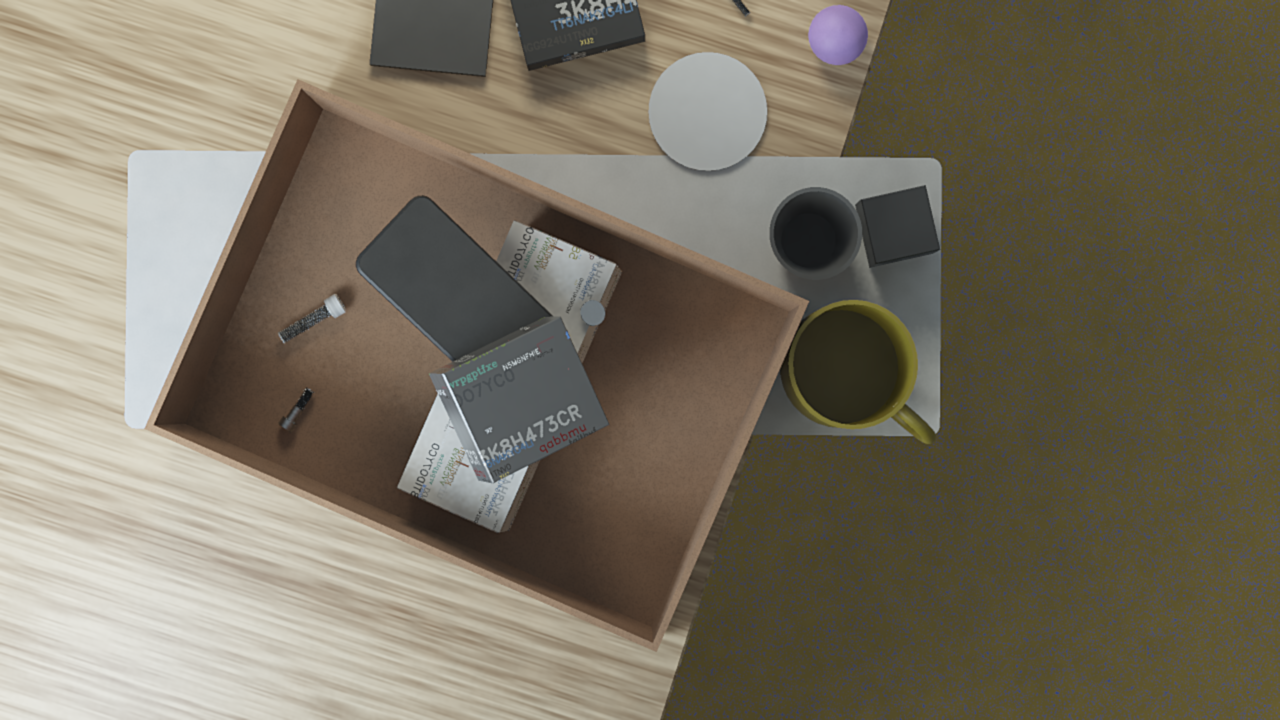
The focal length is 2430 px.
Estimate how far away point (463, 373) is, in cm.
162.9
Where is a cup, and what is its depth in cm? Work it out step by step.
Location: (815, 233)
Edges: (769, 233), (861, 233)
Apparent span = 861 - 769 = 92 px
Real span ≈ 6.7 cm
Depth = focal length × real span / apparent span = 2430 × 6.7 / 92 = 177.0 cm
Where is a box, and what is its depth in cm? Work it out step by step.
Location: (519, 399)
Edges: (455, 430), (583, 368)
Apparent span = √((583 - 455)² + (430 - 368)²) = 142 px
Real span ≈ 9.6 cm
Depth = focal length × real span / apparent span = 2430 × 9.6 / 142 = 164.3 cm
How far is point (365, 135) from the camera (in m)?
1.773
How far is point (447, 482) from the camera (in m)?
1.703
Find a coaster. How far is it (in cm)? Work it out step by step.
Location: (707, 111)
Edges: (708, 52), (708, 170)
Apparent span = 170 - 52 = 118 px
Real span ≈ 8.6 cm
Depth = focal length × real span / apparent span = 2430 × 8.6 / 118 = 177.1 cm
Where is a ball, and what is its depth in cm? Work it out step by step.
Location: (838, 35)
Edges: (809, 35), (867, 35)
Apparent span = 867 - 809 = 58 px
Real span ≈ 4.1 cm
Depth = focal length × real span / apparent span = 2430 × 4.1 / 58 = 171.8 cm
